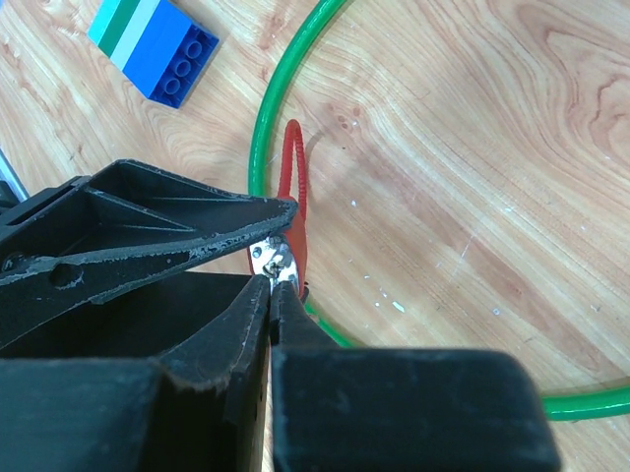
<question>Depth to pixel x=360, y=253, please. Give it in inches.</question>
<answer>Approximately 10.7in</answer>
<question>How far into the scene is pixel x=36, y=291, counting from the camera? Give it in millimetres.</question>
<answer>Approximately 118mm</answer>
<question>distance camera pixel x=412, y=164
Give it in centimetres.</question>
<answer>Approximately 25.8cm</answer>
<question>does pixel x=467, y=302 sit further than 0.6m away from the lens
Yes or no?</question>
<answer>No</answer>
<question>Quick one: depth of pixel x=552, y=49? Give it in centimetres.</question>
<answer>Approximately 22.7cm</answer>
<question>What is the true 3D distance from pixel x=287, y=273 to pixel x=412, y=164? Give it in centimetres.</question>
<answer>Approximately 13.4cm</answer>
